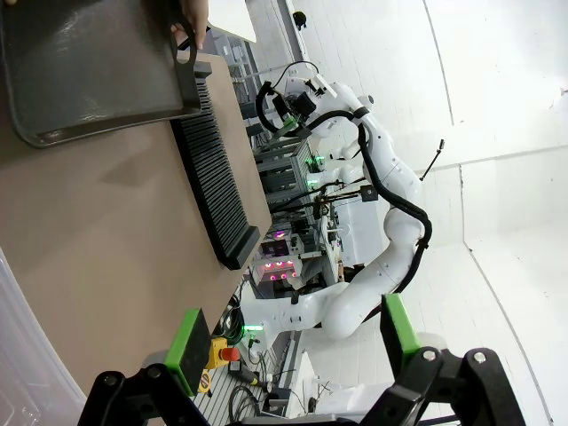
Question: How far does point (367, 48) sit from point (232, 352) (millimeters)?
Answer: 4146

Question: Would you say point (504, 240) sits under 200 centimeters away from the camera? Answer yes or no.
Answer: no

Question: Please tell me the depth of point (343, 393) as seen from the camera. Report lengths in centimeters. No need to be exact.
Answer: 124

